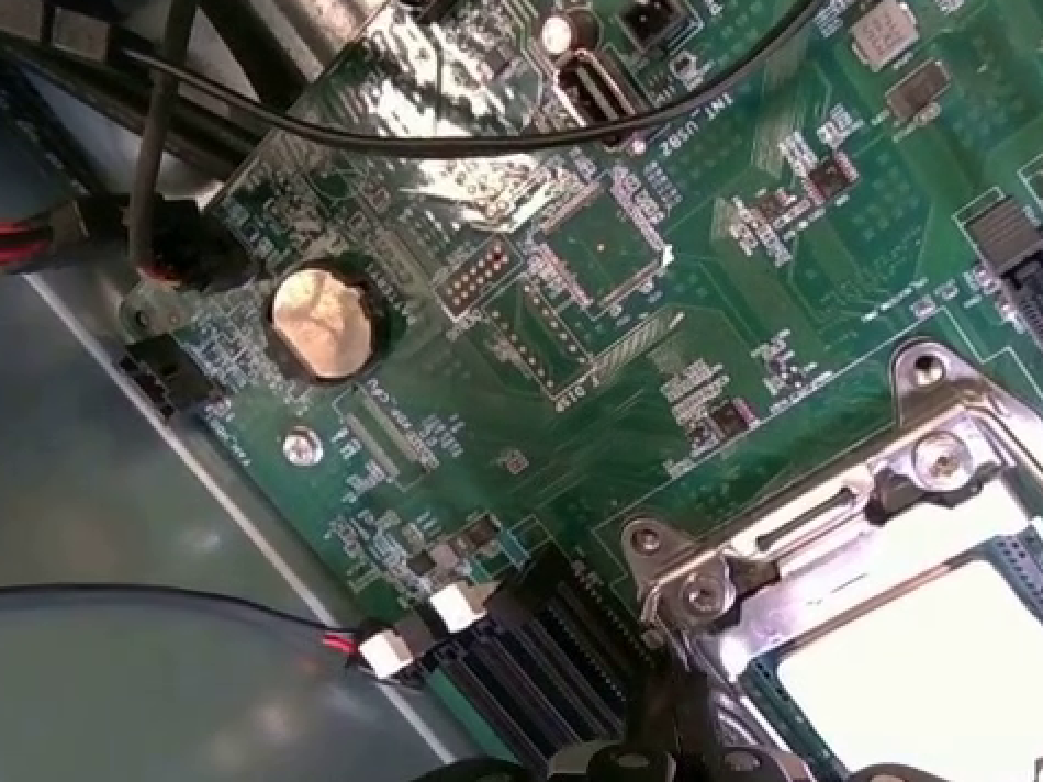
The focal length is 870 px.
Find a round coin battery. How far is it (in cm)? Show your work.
Location: (319, 319)
Opposite edges: (321, 269), (321, 378)
Size in pixels = 378 − 269 = 109 px
Actual size ≈ 2.0 cm
Depth = focal length × actual size ÷ size in pixels = 870 × 2.0 ÷ 109 = 16.0 cm
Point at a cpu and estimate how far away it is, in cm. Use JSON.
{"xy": [951, 664], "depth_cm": 14.4}
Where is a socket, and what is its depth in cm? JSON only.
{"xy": [776, 567], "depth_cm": 14.8}
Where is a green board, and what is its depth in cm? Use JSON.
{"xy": [624, 258], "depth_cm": 14.1}
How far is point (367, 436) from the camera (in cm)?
16.7
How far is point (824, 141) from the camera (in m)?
0.127
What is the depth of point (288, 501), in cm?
17.8
